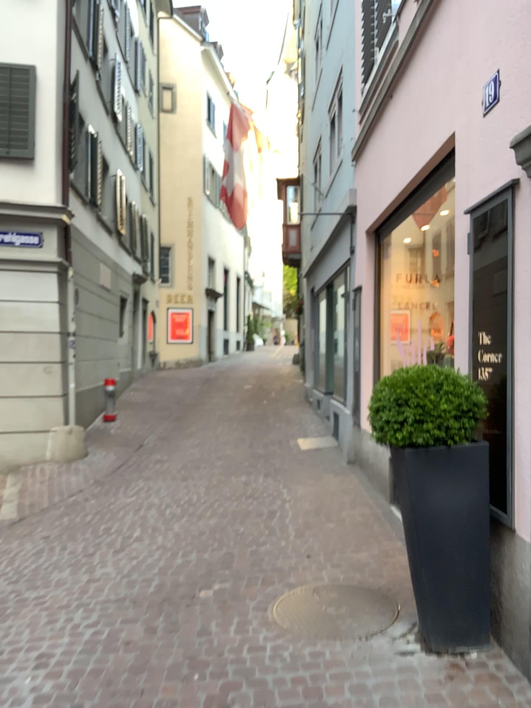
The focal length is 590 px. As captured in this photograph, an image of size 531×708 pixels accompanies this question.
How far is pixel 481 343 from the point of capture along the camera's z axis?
118 inches

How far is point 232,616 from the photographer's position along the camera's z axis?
10.9 ft

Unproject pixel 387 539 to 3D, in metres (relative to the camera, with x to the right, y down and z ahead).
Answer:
(0.94, 1.47, 4.53)

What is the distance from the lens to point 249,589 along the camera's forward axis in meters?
3.70

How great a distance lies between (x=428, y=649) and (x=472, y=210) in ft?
7.15

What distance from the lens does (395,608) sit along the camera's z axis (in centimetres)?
335

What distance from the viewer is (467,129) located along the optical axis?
3229 mm

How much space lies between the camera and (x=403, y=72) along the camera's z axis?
4680 millimetres

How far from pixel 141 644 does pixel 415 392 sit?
191cm

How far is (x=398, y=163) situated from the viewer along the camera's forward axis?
475 cm

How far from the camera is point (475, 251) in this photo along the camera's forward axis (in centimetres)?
301

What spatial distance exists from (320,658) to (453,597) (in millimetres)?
695

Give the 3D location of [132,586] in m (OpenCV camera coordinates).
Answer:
(-0.86, 1.56, 3.86)

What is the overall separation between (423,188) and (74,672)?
371 cm

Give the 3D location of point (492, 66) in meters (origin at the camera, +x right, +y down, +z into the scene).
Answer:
(1.12, -1.38, 2.92)

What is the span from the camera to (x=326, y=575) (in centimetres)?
386

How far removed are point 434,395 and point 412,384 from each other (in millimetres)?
125
